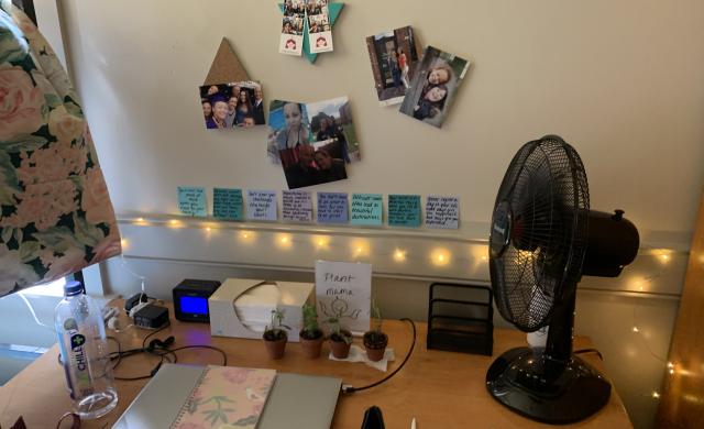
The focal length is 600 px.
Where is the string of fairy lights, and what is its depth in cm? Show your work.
Pixel: (407, 256)
Edges: (121, 221), (702, 261)
Size in pixels = √((702 − 121)² + (261 − 221)²) = 582 px
Actual size ≈ 132.2 cm
Distance = focal length × actual size ÷ size in pixels = 600 × 132.2 ÷ 582 = 136.3 cm
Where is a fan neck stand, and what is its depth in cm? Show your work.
Pixel: (550, 375)
Edges: (525, 415), (575, 285)
Size in pixels = √((575 − 525)² + (415 − 285)²) = 139 px
Actual size ≈ 25.4 cm
Distance = focal length × actual size ÷ size in pixels = 600 × 25.4 ÷ 139 = 109.6 cm
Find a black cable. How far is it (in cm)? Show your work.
Pixel: (389, 375)
Edges: (343, 393), (415, 338)
Size in pixels = √((415 − 343)² + (393 − 338)²) = 91 px
Actual size ≈ 16.7 cm
Distance = focal length × actual size ÷ size in pixels = 600 × 16.7 ÷ 91 = 110.1 cm
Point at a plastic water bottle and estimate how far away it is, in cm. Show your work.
Pixel: (85, 353)
Edges: (70, 282), (97, 417)
Size in pixels = √((97 − 70)² + (417 − 282)²) = 138 px
Actual size ≈ 26.0 cm
Distance = focal length × actual size ÷ size in pixels = 600 × 26.0 ÷ 138 = 113.0 cm
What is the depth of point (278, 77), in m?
1.310
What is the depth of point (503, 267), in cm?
105.8
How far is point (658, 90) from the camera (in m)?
1.161
